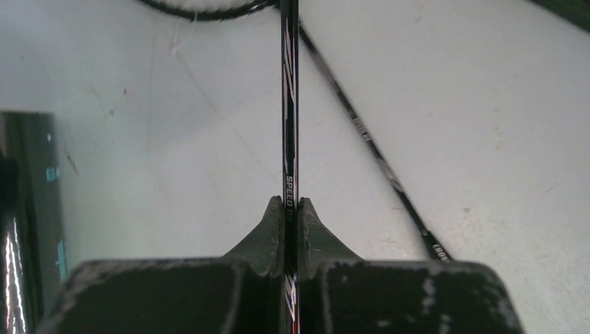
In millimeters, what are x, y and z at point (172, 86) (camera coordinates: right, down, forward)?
(-93, -61, 223)

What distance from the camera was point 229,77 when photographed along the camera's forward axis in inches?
8.85

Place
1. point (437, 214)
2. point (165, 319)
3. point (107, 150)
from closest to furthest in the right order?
point (165, 319)
point (107, 150)
point (437, 214)

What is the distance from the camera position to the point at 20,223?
7.23 inches

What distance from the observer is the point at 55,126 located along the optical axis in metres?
0.221

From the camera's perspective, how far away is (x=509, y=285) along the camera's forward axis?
0.854ft

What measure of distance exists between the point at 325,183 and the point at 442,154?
98mm

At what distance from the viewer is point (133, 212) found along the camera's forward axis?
0.233 meters

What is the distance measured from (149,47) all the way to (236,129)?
8.6 cm

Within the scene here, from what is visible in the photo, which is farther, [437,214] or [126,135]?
[437,214]

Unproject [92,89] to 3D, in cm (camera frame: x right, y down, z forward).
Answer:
(-15.1, -5.8, 22.0)

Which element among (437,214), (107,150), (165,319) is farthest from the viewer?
(437,214)

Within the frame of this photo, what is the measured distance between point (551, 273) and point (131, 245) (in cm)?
35.8

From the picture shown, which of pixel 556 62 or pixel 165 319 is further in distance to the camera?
pixel 556 62

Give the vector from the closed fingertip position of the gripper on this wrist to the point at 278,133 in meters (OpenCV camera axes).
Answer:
(-0.012, -0.044, 0.082)

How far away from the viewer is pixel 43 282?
196 millimetres

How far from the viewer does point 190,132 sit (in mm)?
228

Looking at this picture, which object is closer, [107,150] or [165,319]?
[165,319]

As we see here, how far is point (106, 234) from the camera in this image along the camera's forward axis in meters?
0.233

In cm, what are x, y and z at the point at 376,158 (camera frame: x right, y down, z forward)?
(6.4, -0.8, 23.8)

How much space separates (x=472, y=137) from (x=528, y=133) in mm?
49

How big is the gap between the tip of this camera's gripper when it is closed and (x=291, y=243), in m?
0.055

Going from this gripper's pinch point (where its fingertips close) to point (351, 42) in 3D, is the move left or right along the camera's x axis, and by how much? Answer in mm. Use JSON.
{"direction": "right", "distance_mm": 44}

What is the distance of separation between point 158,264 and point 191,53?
219mm

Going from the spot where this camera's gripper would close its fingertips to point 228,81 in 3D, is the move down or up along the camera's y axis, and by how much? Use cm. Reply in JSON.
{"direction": "up", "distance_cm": 8.3}

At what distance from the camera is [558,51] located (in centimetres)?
23.8

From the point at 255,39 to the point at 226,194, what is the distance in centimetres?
12.0
